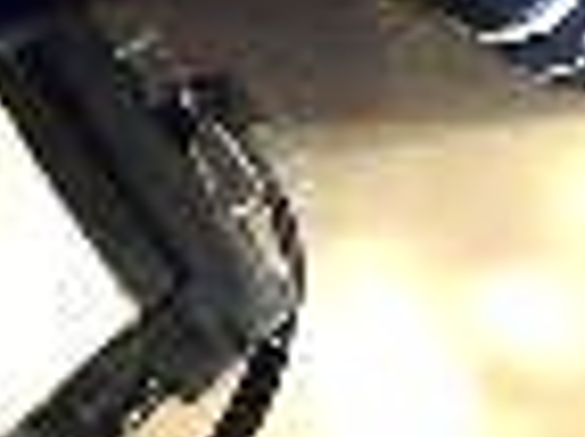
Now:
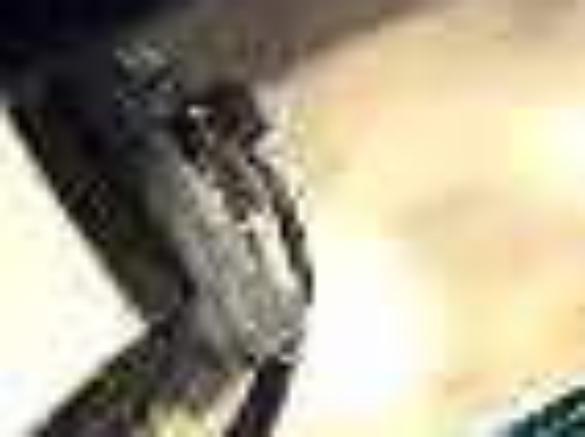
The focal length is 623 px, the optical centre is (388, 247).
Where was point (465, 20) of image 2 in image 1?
out of view
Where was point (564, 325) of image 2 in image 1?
out of view
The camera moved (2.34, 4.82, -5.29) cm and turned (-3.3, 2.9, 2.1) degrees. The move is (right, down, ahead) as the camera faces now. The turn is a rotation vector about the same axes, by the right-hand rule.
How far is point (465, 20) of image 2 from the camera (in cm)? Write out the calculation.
Same point in image 1: out of view, so can't triangulate
Estimated depth ≈ 23.2 cm
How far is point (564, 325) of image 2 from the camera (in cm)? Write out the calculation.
Same point in image 1: out of view, so can't triangulate
Estimated depth ≈ 30.3 cm
